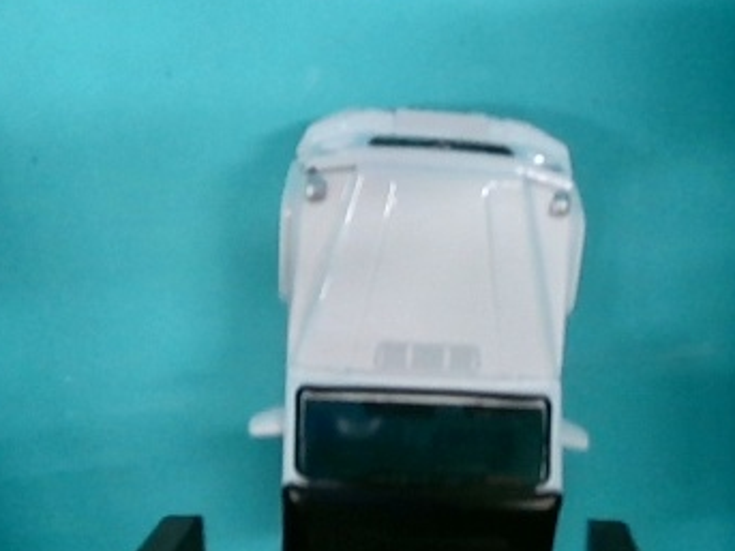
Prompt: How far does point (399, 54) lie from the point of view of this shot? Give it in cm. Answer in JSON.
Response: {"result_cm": 15.2}

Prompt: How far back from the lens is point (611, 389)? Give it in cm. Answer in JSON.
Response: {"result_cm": 17.8}

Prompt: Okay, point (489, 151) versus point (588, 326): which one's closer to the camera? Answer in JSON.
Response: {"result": "point (489, 151)"}

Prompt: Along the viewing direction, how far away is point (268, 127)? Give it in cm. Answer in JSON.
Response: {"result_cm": 15.9}

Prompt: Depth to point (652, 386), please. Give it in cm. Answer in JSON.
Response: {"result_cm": 17.7}

